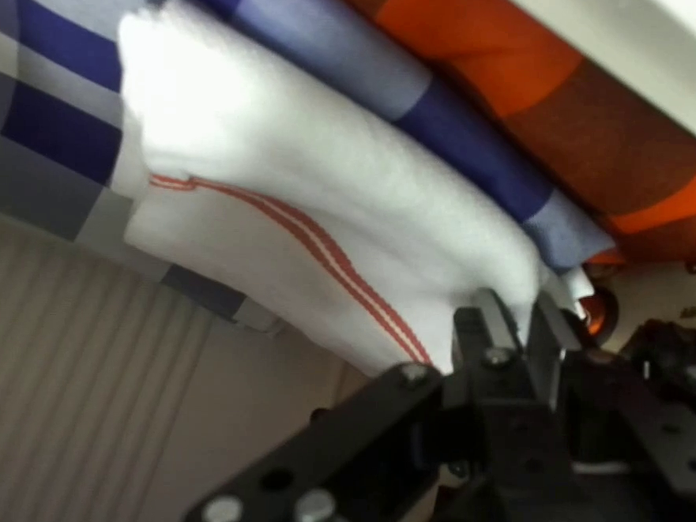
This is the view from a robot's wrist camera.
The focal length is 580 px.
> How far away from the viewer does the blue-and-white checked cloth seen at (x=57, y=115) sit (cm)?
24.5 centimetres
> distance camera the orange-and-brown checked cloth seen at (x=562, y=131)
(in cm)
13.5 centimetres
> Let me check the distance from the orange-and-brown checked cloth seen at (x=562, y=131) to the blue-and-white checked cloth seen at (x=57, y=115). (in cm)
20.1 centimetres
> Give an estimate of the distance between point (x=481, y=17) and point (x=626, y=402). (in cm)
8.5 centimetres
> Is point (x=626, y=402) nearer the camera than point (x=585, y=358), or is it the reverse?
point (x=626, y=402)
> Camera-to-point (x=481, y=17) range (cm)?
12.4 centimetres
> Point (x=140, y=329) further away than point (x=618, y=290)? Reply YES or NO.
YES
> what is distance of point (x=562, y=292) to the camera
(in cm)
16.1 centimetres
